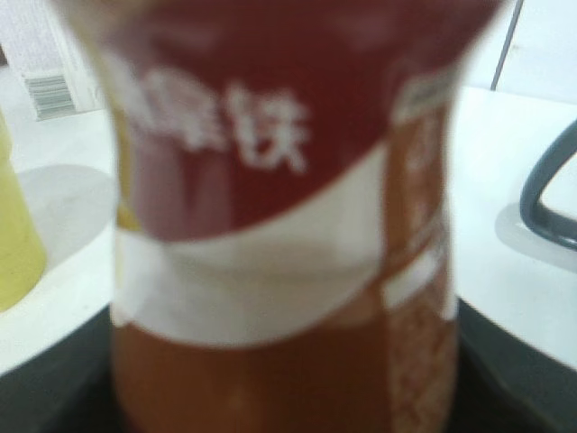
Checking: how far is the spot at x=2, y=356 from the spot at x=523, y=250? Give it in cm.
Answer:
about 25.7 cm
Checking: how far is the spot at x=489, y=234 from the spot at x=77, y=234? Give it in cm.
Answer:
about 23.2 cm
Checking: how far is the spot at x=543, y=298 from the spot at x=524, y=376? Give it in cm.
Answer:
about 16.5 cm
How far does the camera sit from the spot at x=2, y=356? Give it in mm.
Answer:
about 198 mm
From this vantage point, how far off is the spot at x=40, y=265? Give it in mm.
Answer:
about 227 mm
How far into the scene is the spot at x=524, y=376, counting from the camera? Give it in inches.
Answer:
about 2.7 in
